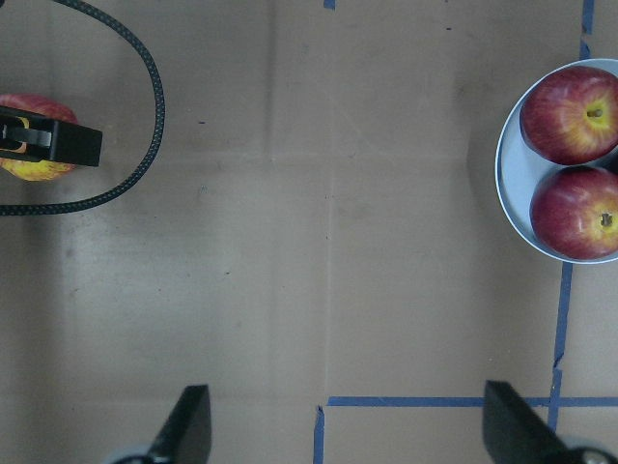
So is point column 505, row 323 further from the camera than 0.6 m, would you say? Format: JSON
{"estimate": false}
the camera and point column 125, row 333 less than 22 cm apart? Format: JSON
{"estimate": false}
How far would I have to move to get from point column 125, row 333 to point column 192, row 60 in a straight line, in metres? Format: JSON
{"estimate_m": 0.263}
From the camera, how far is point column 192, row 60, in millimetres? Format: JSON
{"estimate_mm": 401}
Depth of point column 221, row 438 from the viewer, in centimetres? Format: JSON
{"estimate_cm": 44.7}
